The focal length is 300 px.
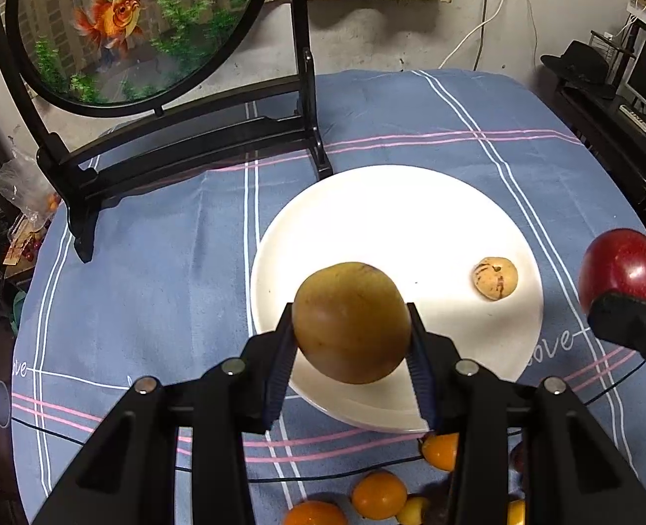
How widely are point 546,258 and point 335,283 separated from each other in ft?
0.925

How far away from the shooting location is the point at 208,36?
0.724 feet

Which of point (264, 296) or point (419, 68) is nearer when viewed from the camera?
point (264, 296)

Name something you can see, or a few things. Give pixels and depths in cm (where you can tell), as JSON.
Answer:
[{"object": "blue checked tablecloth", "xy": [162, 275], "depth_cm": 29.1}, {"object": "black-framed round goldfish screen", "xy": [137, 8]}, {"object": "yellow-brown round fruit", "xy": [352, 322], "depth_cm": 9.3}]

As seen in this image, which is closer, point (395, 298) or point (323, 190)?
point (395, 298)

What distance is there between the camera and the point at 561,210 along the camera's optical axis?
0.921ft

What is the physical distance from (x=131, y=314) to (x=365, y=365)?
0.913 ft

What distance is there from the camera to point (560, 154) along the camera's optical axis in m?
0.323

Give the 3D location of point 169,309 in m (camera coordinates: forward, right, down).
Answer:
(0.272, -0.153, 0.049)

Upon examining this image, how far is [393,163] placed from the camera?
0.341m

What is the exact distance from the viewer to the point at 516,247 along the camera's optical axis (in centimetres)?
24.9

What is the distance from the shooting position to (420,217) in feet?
0.969

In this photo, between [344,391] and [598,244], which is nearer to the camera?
[598,244]

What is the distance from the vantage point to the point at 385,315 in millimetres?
95

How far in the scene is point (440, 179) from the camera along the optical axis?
29.5cm

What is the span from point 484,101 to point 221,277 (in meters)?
0.463

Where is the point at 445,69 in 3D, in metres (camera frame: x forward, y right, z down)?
(0.449, 0.226, -0.358)

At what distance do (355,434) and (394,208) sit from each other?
217 millimetres
